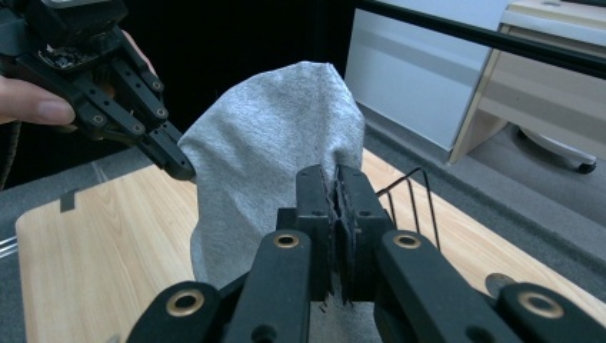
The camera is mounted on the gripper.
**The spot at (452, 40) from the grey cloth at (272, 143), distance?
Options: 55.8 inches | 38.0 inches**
55.8 inches

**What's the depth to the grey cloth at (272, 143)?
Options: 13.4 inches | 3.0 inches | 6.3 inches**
6.3 inches

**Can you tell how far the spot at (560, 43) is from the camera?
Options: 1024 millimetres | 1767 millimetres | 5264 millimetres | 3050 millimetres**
1024 millimetres

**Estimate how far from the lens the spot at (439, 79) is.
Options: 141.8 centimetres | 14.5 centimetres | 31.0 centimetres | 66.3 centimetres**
141.8 centimetres

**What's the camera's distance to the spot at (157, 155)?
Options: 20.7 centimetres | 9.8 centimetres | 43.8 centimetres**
20.7 centimetres

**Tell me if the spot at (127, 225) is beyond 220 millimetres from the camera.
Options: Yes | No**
Yes

